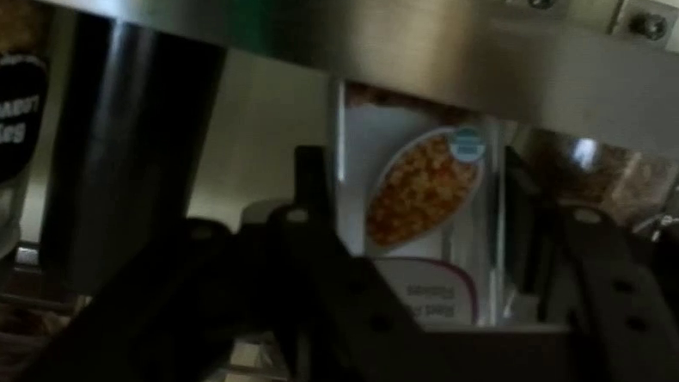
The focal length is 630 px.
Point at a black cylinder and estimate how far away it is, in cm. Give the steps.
Pixel: (144, 73)
Edge pixels: (55, 146), (193, 180)
Size in pixels = √((193 − 55)² + (180 − 146)²) = 142 px
Real size ≈ 3.6 cm
Depth = focal length × real size ÷ size in pixels = 630 × 3.6 ÷ 142 = 16.0 cm
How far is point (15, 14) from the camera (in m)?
0.130
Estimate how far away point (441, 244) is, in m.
0.141
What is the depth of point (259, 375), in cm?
19.5
